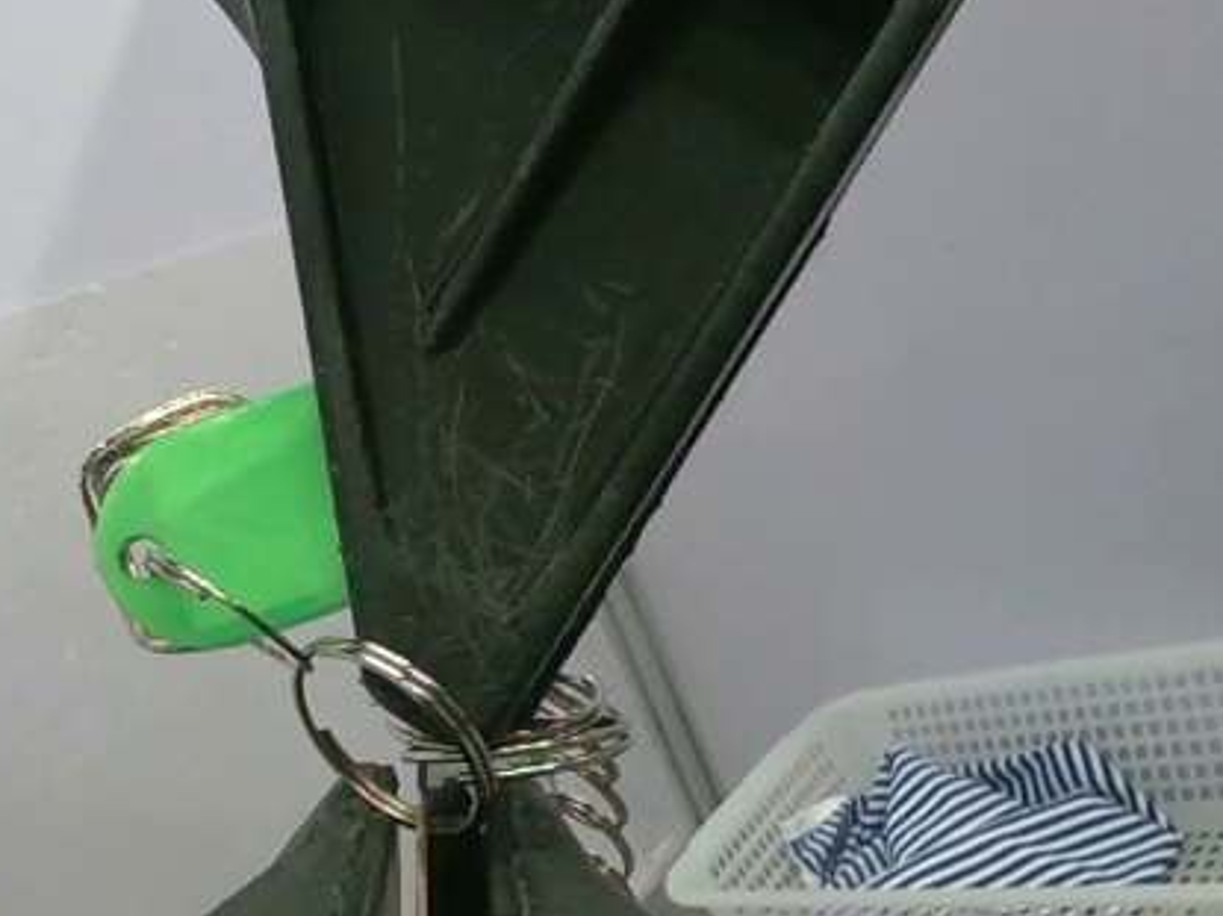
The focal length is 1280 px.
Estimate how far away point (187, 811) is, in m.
0.798
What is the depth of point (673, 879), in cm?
77.0
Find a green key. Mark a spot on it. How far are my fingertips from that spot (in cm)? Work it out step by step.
Where the fingertips would meet: at (437, 797), depth ≈ 14.9 cm
Green key: at (213, 472), depth ≈ 12.0 cm
Forward = object depth − fingertip depth = 12.0 − 14.9 = -2.9 cm
Right of the fingertips ≈ -2.1 cm
Down from the fingertips ≈ -3.4 cm
Straight-line distance = √(forward² + right² + down²) = √((-2.9)² + (-2.1)² + (-3.4)²) = 4.9 cm
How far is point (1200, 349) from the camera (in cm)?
68.6
